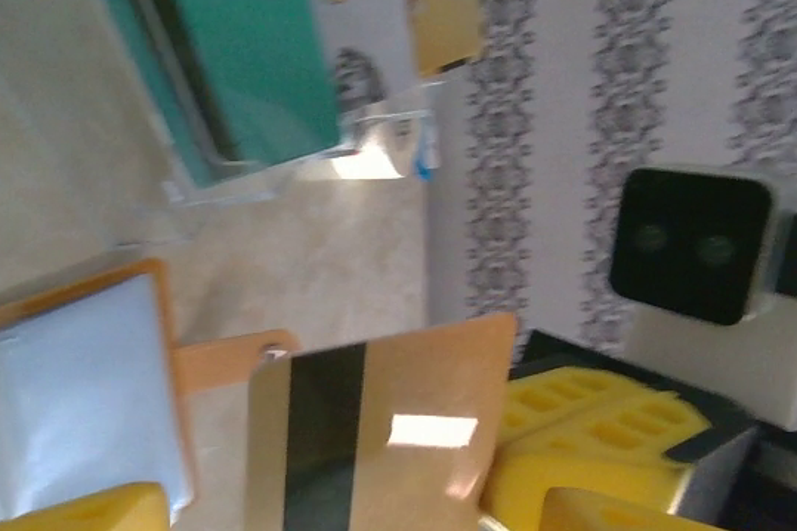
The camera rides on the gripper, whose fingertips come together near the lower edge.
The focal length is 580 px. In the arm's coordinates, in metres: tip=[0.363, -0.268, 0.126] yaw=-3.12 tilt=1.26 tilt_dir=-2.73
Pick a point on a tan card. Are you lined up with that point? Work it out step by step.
Tan card: pixel (374, 491)
Where the gripper would land if lowered vertically: (354, 514)
Gap right in the picture ≈ 0.003 m
Gap up in the picture ≈ 0.004 m
Picture right, in the arm's axes = (cos(yaw), sin(yaw)) = (cos(-3.12), sin(-3.12)) = (-1.000, -0.022)
Picture up, in the arm's axes = (-sin(yaw), cos(yaw)) = (0.022, -1.000)
Move = gap right * picture right + gap up * picture up = 0.003 * (-1.000, -0.022) + 0.004 * (0.022, -1.000) = (-0.003, -0.004) m
New position = tip + move = (0.363, -0.268) + (-0.003, -0.004) = (0.360, -0.272) m
Length of the move = sqrt((-0.003)^2 + (-0.004)^2) = 0.005 m
Lined up (within 0.02 m)? 0.005 < 0.02, so yes
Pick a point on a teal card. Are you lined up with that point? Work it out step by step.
Teal card: pixel (258, 46)
Where the gripper would land if lowered vertically: (354, 514)
Gap right in the picture ≈ 0.071 m, after correcting for the viewing angle (in raw pixels, the point is left of the landing spot)
Gap up in the picture ≈ 0.102 m
Picture right, in the arm's axes = (cos(yaw), sin(yaw)) = (cos(-3.12), sin(-3.12)) = (-1.000, -0.022)
Picture up, in the arm's axes = (-sin(yaw), cos(yaw)) = (0.022, -1.000)
Move = gap right * picture right + gap up * picture up = 0.071 * (-1.000, -0.022) + 0.102 * (0.022, -1.000) = (-0.069, -0.104) m
New position = tip + move = (0.363, -0.268) + (-0.069, -0.104) = (0.294, -0.372) m
Length of the move = sqrt((-0.069)^2 + (-0.104)^2) = 0.125 m
Lined up (within 0.02 m)? 0.125 >= 0.02, so no
